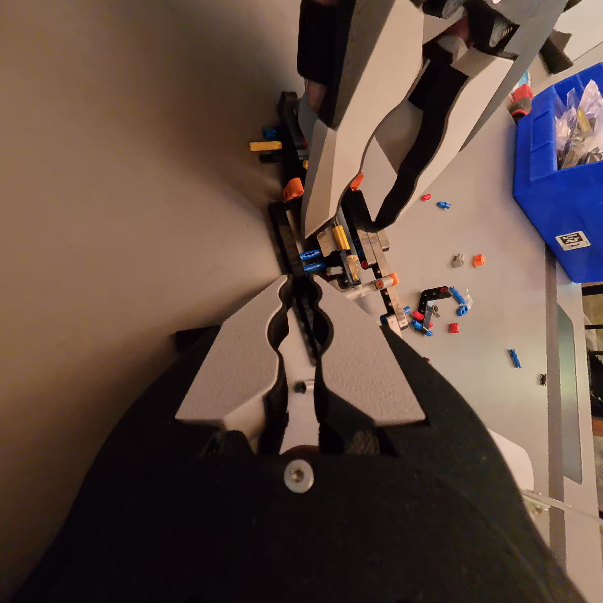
(1) Estimate the camera's range to the point at column 571, row 333. Roughly is fine.
Solution: 43 centimeters
(2) Tell me the distance between the camera and the point at column 121, row 236. Roughly is fine.
Solution: 11 centimeters
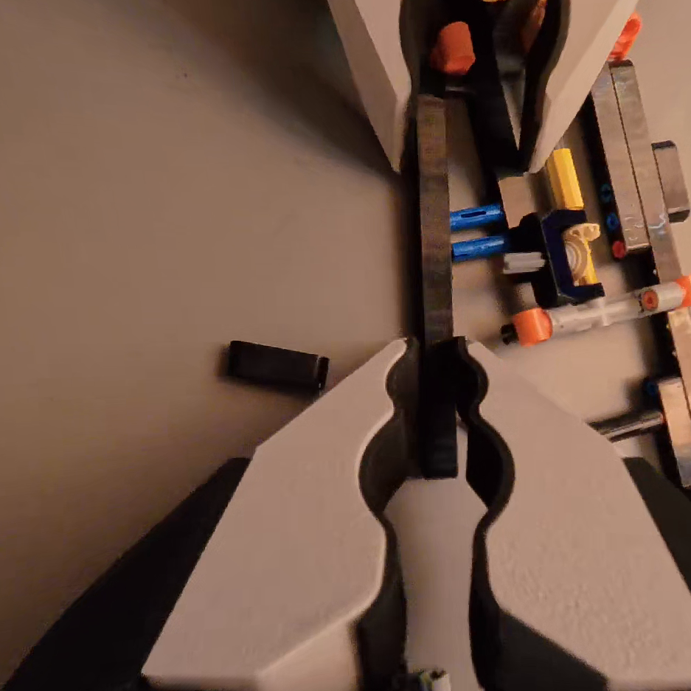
(3) Estimate the camera's range to the point at column 0, row 27. Roughly is fine.
Solution: 16 centimeters
(4) Tell me the distance between the camera and the point at column 268, row 469. Roughly is fine.
Solution: 9 centimeters
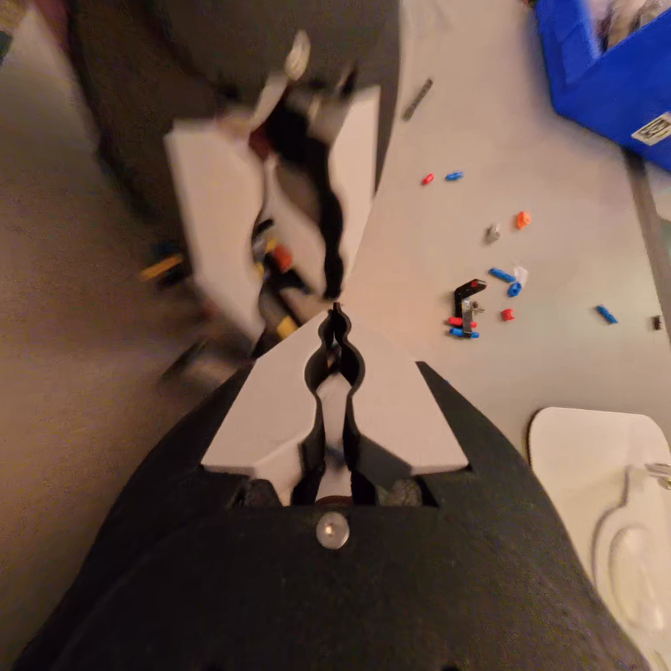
(5) Estimate the camera's range to the point at column 22, row 67. Roughly is fine.
Solution: 15 centimeters
(6) Tell me the distance between the camera and the point at column 25, row 584. Roughly is fine.
Solution: 11 centimeters
